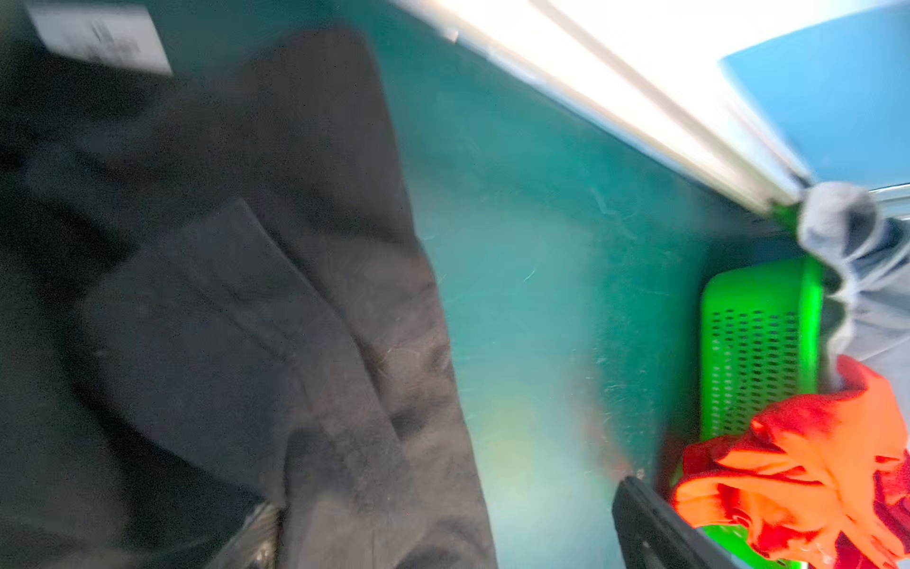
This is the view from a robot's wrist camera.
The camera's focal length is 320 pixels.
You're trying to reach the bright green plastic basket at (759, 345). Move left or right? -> right
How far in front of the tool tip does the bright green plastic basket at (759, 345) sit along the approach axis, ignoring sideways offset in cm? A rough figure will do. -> 19
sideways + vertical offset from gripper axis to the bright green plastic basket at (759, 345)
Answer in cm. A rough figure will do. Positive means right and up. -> 30, -9
